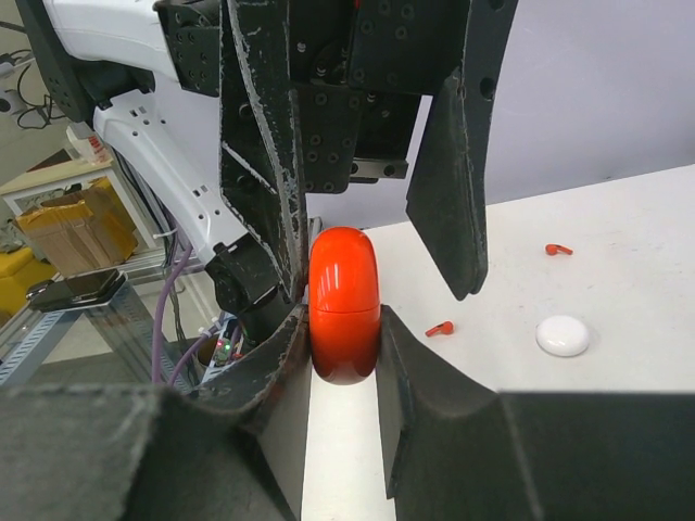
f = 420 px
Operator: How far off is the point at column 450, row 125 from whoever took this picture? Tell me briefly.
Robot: Around 16.2 centimetres.
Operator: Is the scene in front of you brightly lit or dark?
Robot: It is brightly lit.
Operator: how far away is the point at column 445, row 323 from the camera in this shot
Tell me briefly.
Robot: Roughly 48.9 centimetres.
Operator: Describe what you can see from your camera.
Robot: Dark gripper jaws hold a glossy orange-red rounded case above a white table, with another black gripper on a white and black robot arm close by. Two small red earbuds and a white round object lie on the table. On the left, the background is cluttered with a yellow and brown box, cables and a metal frame.
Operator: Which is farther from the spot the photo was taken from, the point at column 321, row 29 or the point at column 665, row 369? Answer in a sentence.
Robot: That's the point at column 665, row 369.
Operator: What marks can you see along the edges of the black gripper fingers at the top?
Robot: Pale scratches and scuffs
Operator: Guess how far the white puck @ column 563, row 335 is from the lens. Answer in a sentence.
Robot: I'd say 42.7 centimetres.
